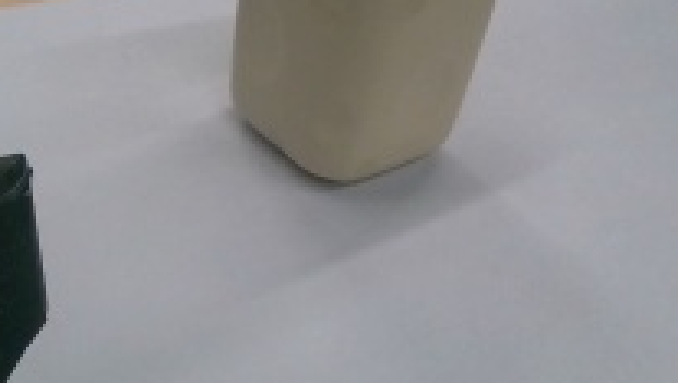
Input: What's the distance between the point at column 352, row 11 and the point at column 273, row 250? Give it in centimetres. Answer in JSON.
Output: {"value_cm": 8.8}
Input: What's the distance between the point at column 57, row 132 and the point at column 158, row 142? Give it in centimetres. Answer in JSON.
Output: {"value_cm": 4.1}
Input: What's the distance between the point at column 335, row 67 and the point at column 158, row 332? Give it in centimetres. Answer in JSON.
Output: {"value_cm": 10.9}
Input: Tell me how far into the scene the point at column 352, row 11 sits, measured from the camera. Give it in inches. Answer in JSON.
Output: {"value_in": 9.4}
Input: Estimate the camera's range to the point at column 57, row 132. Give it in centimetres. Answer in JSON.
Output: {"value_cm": 28.5}
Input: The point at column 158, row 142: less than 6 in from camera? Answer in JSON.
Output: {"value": false}
